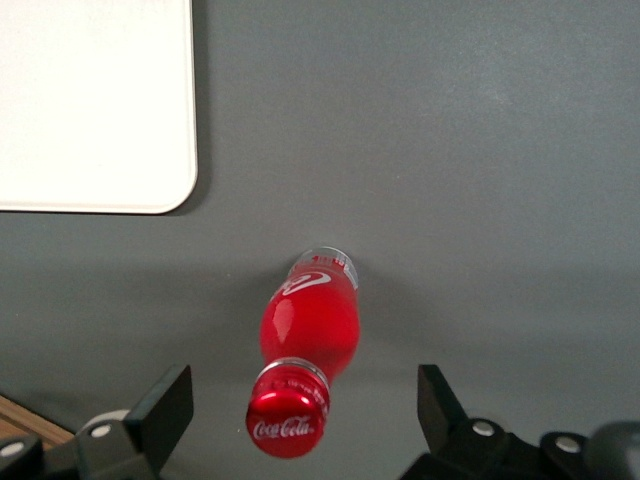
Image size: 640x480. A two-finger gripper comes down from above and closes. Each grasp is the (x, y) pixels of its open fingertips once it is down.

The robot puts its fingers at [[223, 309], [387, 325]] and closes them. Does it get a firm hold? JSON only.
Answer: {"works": false, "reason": "slips"}

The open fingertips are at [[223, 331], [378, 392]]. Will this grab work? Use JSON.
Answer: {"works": true}

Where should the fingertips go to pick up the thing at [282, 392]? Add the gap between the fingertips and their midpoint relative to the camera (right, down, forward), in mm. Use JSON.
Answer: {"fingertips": [[234, 363], [355, 389]], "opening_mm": 49, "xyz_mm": [-12, 54, 154]}

